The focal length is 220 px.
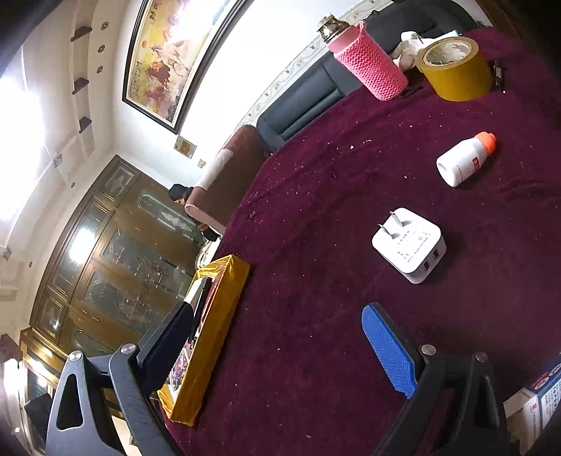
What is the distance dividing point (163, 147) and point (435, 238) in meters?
3.087

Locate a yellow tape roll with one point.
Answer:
(456, 70)

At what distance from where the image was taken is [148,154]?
2.601 m

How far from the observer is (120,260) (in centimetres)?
250.5

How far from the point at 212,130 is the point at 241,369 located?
230.8 centimetres

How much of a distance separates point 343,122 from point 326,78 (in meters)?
1.009

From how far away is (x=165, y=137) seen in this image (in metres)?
2.229

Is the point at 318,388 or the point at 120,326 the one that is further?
the point at 120,326

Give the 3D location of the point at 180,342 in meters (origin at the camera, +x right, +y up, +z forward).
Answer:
(-0.046, -0.047, 0.086)

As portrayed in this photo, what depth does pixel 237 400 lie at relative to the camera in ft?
0.688

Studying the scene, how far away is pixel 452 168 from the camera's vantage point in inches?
4.66

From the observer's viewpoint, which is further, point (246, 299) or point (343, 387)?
point (246, 299)

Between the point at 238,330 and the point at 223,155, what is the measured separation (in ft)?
5.194

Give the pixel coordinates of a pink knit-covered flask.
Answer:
[368, 60]

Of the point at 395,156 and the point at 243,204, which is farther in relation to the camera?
the point at 243,204

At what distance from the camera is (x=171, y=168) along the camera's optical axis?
2773 mm

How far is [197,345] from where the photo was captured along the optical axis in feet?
0.950

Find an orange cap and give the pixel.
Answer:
[486,141]

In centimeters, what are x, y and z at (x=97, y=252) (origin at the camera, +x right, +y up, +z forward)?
(-260.9, -16.0, 232.3)

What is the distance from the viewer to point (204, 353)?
0.290 metres

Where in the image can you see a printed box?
(540, 396)

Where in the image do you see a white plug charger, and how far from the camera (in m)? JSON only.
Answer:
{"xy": [409, 246], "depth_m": 0.126}
